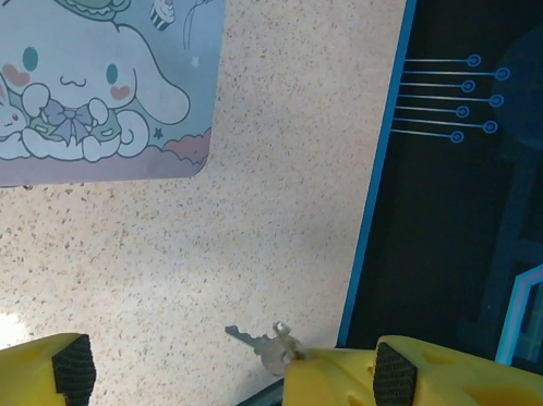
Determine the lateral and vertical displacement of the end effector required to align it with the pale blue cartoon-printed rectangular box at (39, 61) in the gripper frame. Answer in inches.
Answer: Left: 2.8 in and up: 1.9 in.
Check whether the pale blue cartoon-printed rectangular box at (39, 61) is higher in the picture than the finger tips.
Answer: Yep.
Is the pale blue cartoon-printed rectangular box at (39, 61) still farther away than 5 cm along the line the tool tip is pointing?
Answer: Yep.
